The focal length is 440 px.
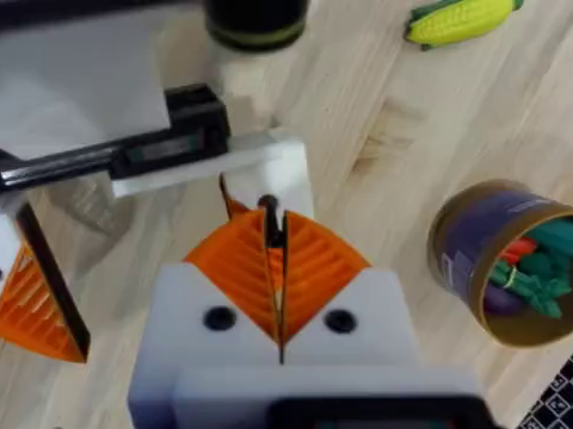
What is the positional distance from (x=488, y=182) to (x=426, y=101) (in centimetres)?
11.7

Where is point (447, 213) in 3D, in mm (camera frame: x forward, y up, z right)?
(451, 1, 163)

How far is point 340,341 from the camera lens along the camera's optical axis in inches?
5.33

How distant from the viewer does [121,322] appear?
420 mm

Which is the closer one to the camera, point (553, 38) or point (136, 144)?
point (136, 144)

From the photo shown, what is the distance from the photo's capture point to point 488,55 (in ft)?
1.315

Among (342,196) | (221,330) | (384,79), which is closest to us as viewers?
(221,330)

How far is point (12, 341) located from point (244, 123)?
23.7 cm

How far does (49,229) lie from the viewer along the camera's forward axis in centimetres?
37.0

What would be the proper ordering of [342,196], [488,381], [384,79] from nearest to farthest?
1. [384,79]
2. [342,196]
3. [488,381]

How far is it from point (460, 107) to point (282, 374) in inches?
14.71

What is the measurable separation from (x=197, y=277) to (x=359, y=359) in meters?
0.062

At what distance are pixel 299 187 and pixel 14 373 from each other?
380 mm

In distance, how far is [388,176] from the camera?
1.398 feet

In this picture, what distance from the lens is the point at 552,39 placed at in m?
0.409

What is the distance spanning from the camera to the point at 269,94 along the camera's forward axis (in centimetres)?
36.8

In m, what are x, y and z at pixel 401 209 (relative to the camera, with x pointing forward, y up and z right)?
(0.444, 0.006, 0.115)

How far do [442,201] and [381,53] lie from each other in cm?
16.6

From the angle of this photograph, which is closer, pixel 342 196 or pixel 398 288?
pixel 398 288

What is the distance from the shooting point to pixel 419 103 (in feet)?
1.321

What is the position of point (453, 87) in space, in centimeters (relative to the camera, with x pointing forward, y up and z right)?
(40.5, 11.7, 15.2)

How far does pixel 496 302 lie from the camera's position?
43.2 cm

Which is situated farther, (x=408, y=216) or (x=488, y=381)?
(x=488, y=381)
